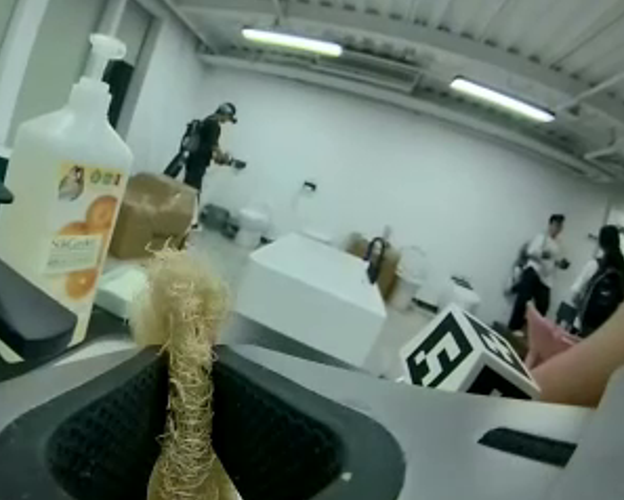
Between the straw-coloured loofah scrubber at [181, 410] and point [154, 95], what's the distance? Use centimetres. Close to 434cm.
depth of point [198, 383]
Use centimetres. Approximately 10cm.
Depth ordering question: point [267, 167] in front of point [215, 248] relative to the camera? nope
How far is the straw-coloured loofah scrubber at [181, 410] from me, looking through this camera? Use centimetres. Around 9cm.
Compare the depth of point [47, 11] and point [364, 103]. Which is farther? The farther one is point [364, 103].
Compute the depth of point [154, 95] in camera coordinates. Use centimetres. Maybe 342cm.
